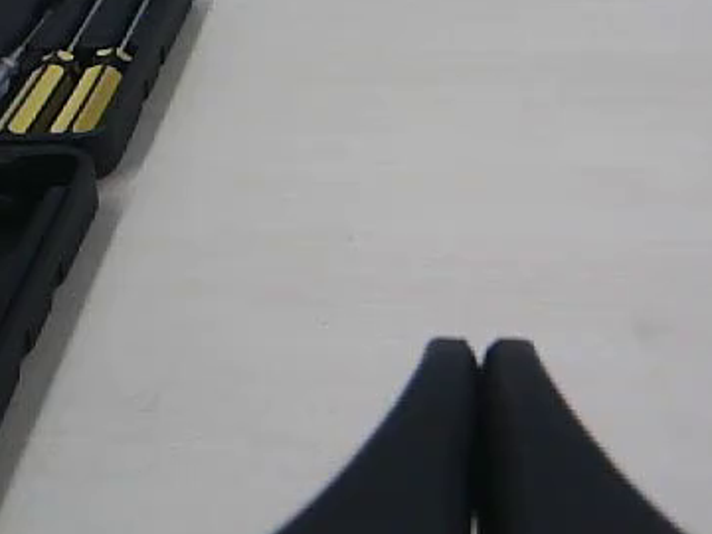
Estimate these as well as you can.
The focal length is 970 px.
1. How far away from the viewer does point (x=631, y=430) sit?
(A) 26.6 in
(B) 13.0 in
B
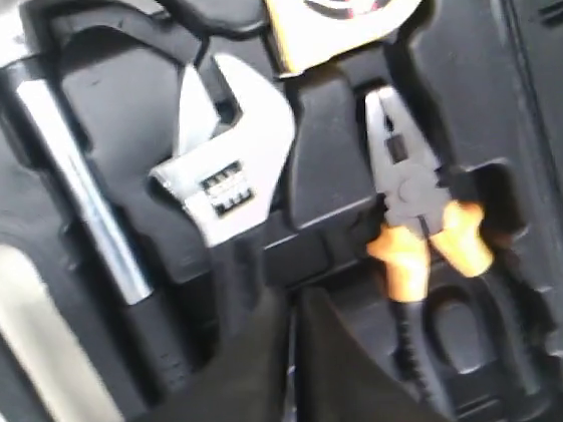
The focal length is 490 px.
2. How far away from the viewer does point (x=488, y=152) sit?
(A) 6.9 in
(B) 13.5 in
A
